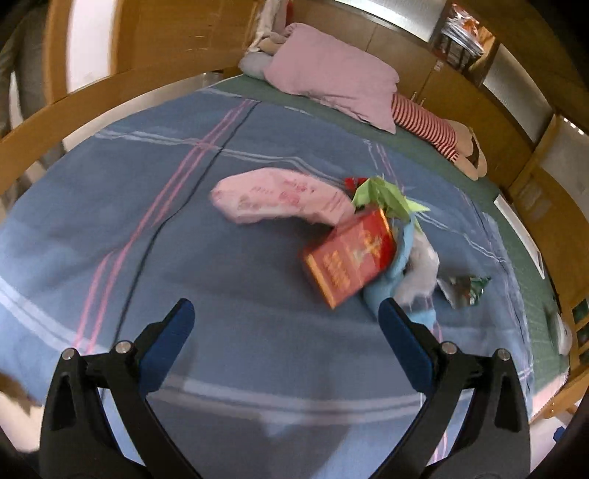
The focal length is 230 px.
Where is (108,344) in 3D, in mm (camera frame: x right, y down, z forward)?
(-138, 84, 120)

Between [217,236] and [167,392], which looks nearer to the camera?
[167,392]

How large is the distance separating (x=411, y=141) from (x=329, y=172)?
2.001ft

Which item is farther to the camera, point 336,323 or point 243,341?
point 336,323

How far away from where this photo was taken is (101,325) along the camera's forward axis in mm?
126

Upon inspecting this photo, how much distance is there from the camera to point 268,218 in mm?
249

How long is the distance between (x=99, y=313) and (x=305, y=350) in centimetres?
17.6

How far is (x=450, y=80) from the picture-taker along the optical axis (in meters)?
0.802

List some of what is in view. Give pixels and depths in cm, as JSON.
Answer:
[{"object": "red packet", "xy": [350, 260], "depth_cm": 18.4}, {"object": "pink pillow", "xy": [331, 74], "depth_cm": 60.5}, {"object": "dark green wrapper", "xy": [466, 289], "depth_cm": 22.5}, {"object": "blue bedspread", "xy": [184, 258], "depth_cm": 19.0}, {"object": "light blue bag", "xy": [390, 287], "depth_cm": 19.4}, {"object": "pink wrapper", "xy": [280, 201], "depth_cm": 22.1}]

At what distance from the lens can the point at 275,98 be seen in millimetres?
549

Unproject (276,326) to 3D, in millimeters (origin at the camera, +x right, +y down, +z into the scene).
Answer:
(-8, 73, 177)

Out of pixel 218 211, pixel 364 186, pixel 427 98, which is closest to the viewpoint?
pixel 218 211

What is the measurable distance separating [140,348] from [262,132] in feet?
1.301

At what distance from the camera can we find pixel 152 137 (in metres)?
0.293

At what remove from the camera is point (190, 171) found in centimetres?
26.4

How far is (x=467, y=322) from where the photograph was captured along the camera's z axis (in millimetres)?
232

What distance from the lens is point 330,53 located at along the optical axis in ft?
1.997

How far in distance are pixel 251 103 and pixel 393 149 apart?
40.1 centimetres
